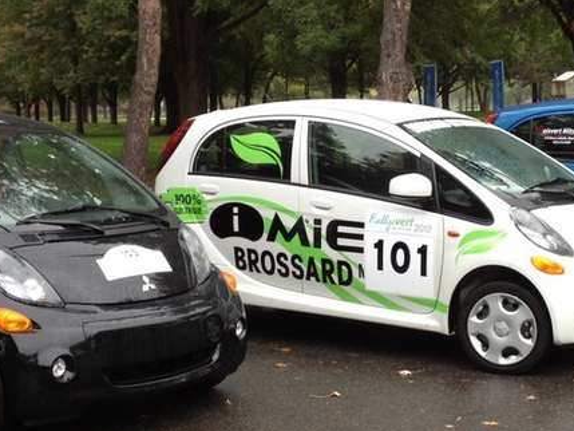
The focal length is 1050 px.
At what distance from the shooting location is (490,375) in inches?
252

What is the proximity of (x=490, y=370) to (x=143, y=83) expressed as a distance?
8.01 m

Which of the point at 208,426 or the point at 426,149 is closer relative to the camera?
the point at 208,426

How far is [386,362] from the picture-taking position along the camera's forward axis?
6.80m

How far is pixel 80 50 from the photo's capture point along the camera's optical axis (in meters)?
46.6

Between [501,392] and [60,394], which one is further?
[501,392]

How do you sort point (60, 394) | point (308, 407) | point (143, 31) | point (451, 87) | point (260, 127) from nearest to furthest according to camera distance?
point (60, 394), point (308, 407), point (260, 127), point (143, 31), point (451, 87)

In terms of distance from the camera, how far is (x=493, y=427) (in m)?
5.40

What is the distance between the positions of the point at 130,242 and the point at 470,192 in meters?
2.27

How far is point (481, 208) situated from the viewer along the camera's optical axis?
21.3 feet

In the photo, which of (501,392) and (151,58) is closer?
(501,392)

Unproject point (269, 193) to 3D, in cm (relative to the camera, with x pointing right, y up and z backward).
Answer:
(-12, 15, -731)

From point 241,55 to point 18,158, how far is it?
42590 millimetres

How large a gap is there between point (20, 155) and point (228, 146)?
2043mm

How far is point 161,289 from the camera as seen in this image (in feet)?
17.4

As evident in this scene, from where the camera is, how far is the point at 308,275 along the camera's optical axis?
7.14m

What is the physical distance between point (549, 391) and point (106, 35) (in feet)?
112

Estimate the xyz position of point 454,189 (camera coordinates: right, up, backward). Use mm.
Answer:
(1057, 165, -6614)

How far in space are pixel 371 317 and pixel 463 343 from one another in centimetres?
66

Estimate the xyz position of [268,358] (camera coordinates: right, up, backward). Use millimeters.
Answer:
(-121, -937, -6966)

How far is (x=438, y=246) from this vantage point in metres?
6.61

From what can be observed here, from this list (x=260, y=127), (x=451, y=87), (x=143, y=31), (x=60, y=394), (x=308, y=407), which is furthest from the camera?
(x=451, y=87)

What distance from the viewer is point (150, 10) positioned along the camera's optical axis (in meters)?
12.8
